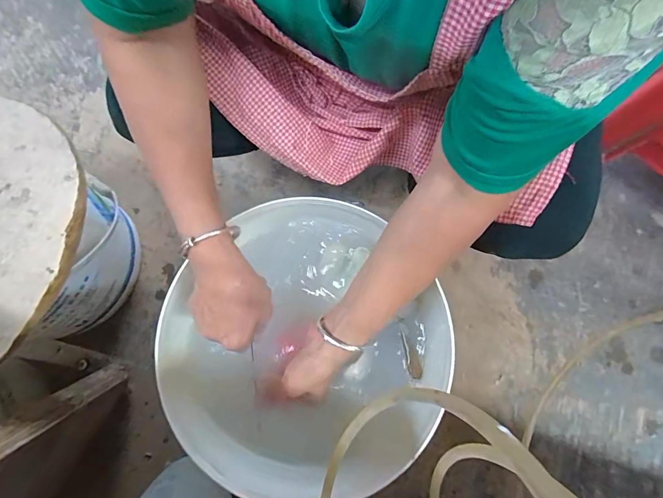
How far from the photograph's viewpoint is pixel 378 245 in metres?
0.357

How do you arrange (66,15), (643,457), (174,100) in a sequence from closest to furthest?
(174,100) < (643,457) < (66,15)

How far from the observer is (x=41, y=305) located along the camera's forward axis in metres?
0.354

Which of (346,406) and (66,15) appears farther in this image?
(66,15)

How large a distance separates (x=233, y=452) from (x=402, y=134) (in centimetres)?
34.9

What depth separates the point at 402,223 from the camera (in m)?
0.328

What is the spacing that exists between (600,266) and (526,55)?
0.621 m

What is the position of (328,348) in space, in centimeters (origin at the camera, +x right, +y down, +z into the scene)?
(-0.2, 10.0, 38.1)

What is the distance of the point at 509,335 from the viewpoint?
0.636 m

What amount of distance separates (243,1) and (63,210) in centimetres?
27.0

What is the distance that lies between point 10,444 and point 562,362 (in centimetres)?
73.6

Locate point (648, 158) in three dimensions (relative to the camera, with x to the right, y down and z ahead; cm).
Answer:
(51.0, -14.5, 57.9)

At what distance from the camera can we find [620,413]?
24.15 inches

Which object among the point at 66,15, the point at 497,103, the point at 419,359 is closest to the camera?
the point at 497,103

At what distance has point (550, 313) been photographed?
0.638 m

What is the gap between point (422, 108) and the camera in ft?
1.069

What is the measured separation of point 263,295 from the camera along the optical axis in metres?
0.350

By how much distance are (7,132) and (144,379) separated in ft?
1.367

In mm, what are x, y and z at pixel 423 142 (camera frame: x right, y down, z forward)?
(87, -100, 341)

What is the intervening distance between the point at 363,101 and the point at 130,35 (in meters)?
0.216

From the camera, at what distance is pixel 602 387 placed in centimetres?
62.0

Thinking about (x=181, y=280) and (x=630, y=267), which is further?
(x=630, y=267)

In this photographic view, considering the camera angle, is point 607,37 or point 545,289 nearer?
point 607,37
